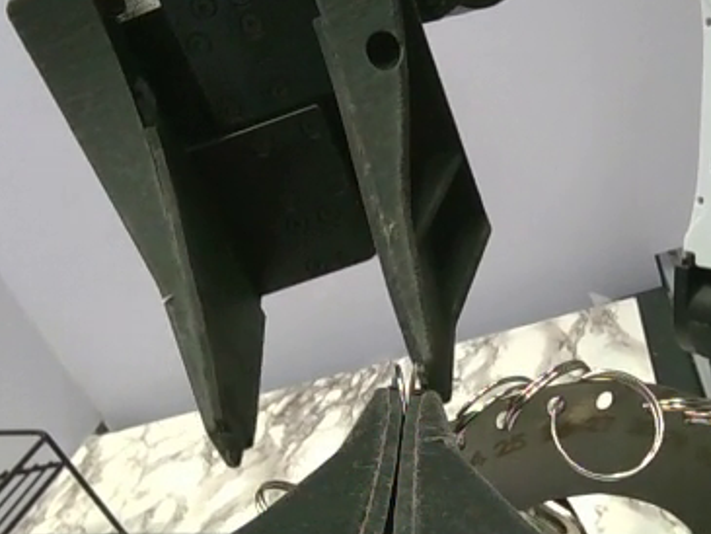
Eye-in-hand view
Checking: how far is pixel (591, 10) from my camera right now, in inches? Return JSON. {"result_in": 27.8}
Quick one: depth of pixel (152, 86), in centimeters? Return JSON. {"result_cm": 20.9}
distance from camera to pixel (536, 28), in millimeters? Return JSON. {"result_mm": 721}
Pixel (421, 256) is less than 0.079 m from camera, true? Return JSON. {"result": false}
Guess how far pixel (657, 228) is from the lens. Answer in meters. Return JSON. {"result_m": 0.789}
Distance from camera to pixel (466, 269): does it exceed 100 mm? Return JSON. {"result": true}
